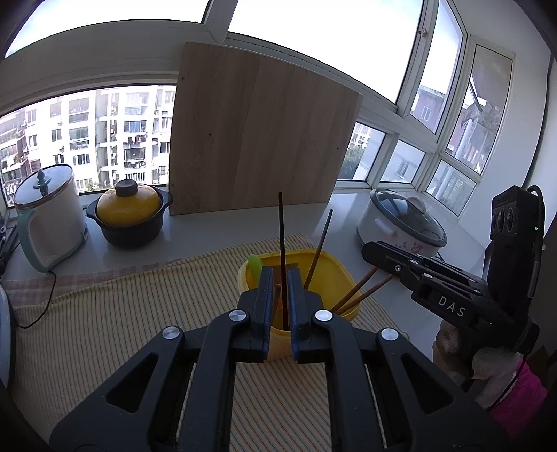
Q1. Pixel (110,168) — depth?
A1. 42.9 cm.

Q2. From this vantage point, how far off is pixel (161,152)?
A2. 48.9 cm.

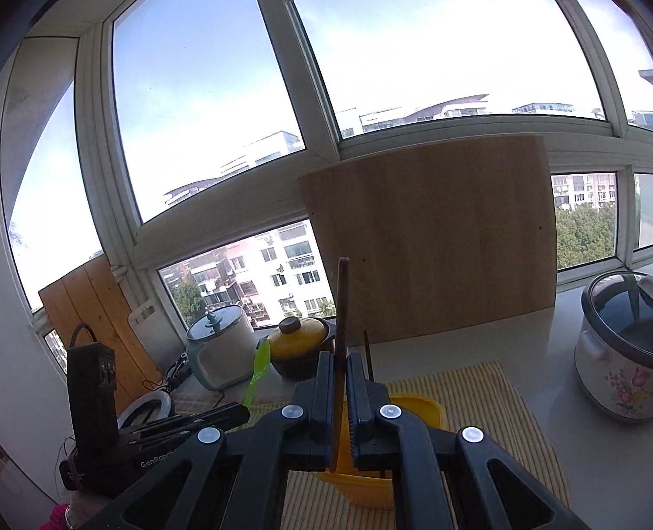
Q3. Pixel (532,313) — depth?
A3. 50.0 cm.

Q4. From this vantage point, how far off is pixel (432,359)?
A4. 50.1 cm.

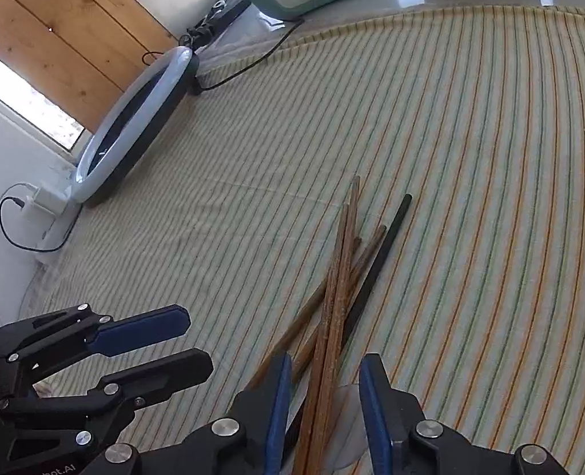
Q5. Pixel (56,206) — depth?
A5. 42.4 cm.

Q6. From this vantage point, how far off is pixel (91,457)?
A6. 9.5 cm.

